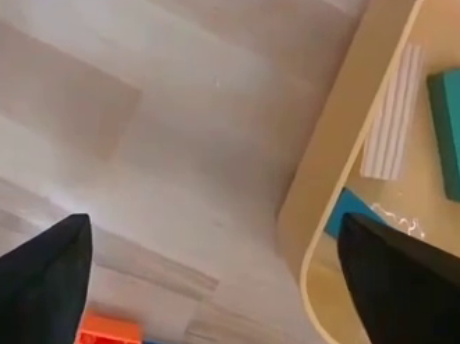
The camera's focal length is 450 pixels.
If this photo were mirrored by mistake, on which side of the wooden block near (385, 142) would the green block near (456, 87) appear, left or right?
Left

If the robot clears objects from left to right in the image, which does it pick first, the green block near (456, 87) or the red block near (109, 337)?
The red block

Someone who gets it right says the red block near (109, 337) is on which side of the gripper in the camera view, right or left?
Left

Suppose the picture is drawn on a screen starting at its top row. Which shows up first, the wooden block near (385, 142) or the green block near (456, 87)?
The green block

